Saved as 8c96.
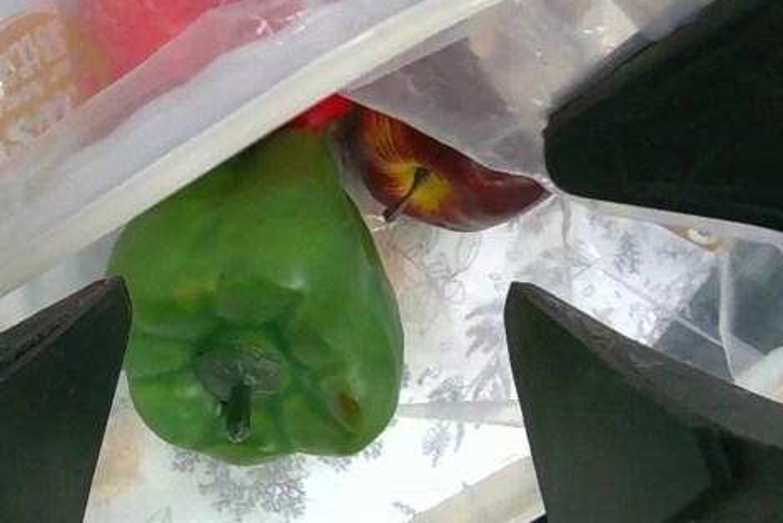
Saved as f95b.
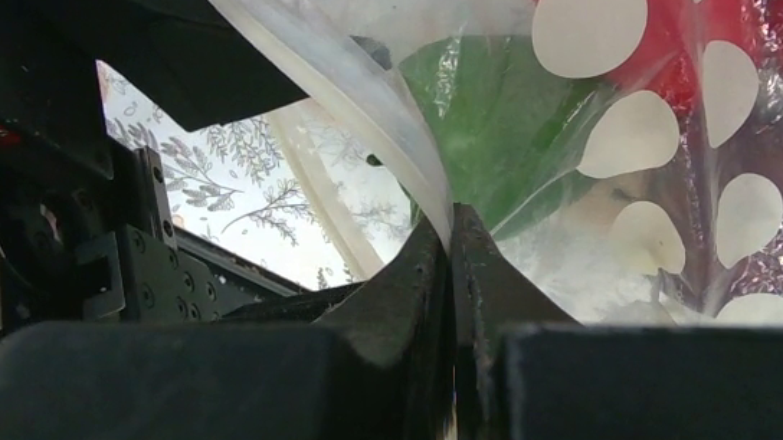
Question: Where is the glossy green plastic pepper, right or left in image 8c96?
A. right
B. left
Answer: B

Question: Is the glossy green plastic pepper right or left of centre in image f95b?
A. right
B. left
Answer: A

